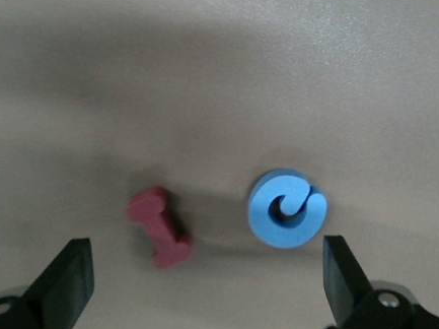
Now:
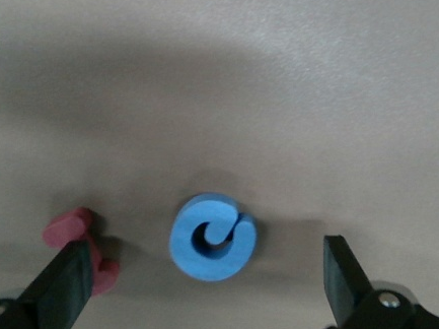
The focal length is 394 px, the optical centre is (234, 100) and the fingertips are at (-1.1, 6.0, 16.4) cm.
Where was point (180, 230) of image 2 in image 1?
[258, 203]
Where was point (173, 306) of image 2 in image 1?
[249, 271]
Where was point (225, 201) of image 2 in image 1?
[298, 176]
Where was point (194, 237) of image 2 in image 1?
[270, 209]
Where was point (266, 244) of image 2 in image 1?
[335, 213]
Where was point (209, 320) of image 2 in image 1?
[283, 282]
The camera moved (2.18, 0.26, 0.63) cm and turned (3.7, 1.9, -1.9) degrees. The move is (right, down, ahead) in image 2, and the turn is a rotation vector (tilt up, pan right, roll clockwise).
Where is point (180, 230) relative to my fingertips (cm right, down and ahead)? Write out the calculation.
Same point in image 1: (258, 203)
Lens distortion: small
With the camera's turn undone = (258, 203) rotated by (-3.7, -1.9, 1.9) degrees = (241, 231)
Parallax in x = 241 - 180 = 61 px
Pixels from centre = 241 - 234 = 7 px
Depth = (focal length * move right - pixels from centre * move ahead) / parallax = (394 * 2.18 - 7 * 0.63) / 61 = (858.92 - 4.41) / 61 = 854.51 / 61 = 14.0 cm
Right of the camera = (x - centre x) * depth / focal length = (180 - 234) * 14.0 / 394 = -1.9 cm
Down from the camera = (y - centre y) * depth / focal length = (230 - 100) * 14.0 / 394 = 4.6 cm
From the fingertips = (right, down, depth) - fingertips = (-1.9, 4.6, 14.0) - (-1.1, 6.0, 16.4) = (-0.8, -1.4, -2.4) cm
Between the fingers? maybe
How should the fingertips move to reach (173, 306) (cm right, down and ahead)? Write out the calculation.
Same point in image 1: (249, 271)
Lens distortion: small
With the camera's turn undone = (249, 271) rotated by (-3.7, -1.9, 1.9) degrees = (230, 302)
Parallax in x = 230 - 173 = 57 px
Pixels from centre = 230 - 234 = -4 px
Depth = (focal length * move right - pixels from centre * move ahead) / parallax = (394 * 2.18 - (-4) * 0.63) / 57 = (858.92 - (-2.52)) / 57 = 861.44 / 57 = 15.1 cm
Right of the camera = (x - centre x) * depth / focal length = (173 - 234) * 15.1 / 394 = -2.3 cm
Down from the camera = (y - centre y) * depth / focal length = (306 - 100) * 15.1 / 394 = 7.9 cm
From the fingertips = (right, down, depth) - fingertips = (-2.3, 7.9, 15.1) - (-1.1, 6.0, 16.4) = (-1.2, 1.9, -1.3) cm
Between the fingers? no
